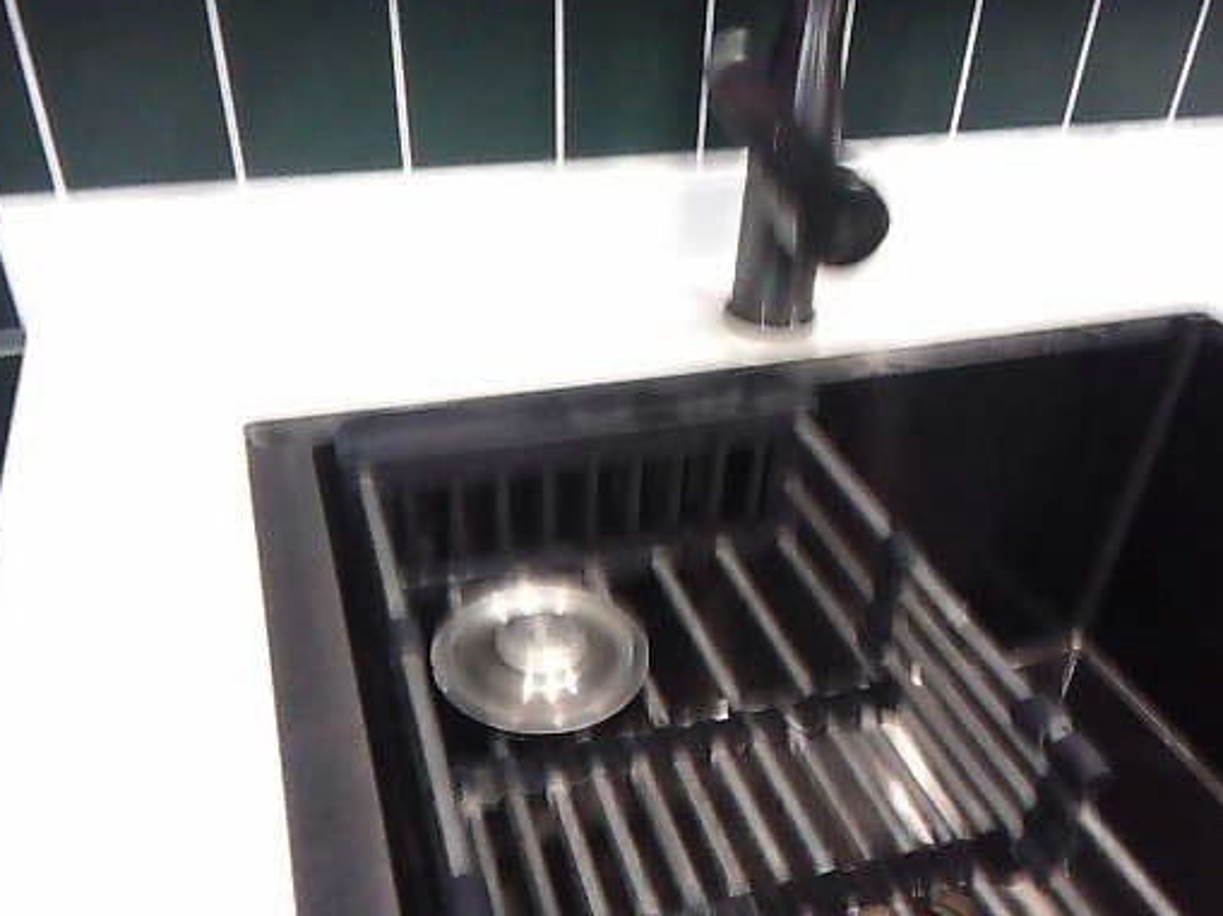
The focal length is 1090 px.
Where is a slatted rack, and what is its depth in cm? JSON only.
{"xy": [697, 833], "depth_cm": 39.5}
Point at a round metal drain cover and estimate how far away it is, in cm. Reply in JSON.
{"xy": [537, 657], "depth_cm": 42.5}
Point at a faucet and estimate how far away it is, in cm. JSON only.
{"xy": [815, 215], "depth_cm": 45.9}
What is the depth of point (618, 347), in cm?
53.4
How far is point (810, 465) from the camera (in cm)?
48.8
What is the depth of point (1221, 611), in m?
0.578
